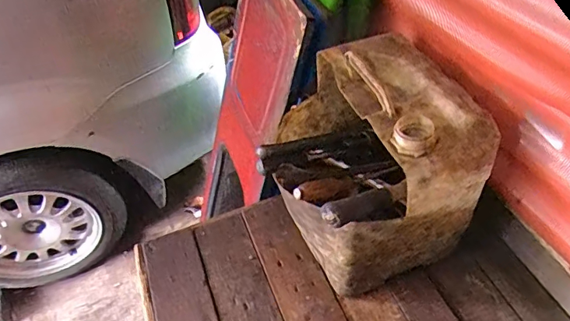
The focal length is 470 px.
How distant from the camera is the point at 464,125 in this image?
0.624 m

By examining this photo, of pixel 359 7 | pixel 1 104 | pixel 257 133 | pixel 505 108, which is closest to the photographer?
pixel 505 108

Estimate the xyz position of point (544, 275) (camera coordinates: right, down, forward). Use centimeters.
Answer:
(42.3, 18.7, 76.7)

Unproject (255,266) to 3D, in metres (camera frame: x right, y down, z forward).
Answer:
(-0.052, 0.185, 0.820)

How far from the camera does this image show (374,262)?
0.721m

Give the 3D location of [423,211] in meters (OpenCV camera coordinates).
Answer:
(0.192, 0.070, 0.650)

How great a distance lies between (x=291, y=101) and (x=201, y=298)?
15.06 inches

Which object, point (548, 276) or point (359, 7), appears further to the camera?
point (359, 7)

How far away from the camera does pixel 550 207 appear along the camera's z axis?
65.6 cm

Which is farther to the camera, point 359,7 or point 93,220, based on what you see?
point 93,220

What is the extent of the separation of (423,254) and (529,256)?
184mm

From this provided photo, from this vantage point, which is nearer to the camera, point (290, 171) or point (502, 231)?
point (290, 171)

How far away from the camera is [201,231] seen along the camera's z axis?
870mm

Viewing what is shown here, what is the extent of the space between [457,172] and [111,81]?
0.988 m

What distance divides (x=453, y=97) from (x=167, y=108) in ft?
3.256

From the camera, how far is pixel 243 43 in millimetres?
1069

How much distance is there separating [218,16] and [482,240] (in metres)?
1.899

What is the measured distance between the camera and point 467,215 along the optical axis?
0.717m

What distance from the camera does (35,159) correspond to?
129.1 cm

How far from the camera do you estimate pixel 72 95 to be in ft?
4.032

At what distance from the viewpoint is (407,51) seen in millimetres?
730

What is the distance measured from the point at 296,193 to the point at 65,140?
0.871 meters

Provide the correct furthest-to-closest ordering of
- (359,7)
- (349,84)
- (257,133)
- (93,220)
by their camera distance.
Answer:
(93,220) > (257,133) > (359,7) > (349,84)
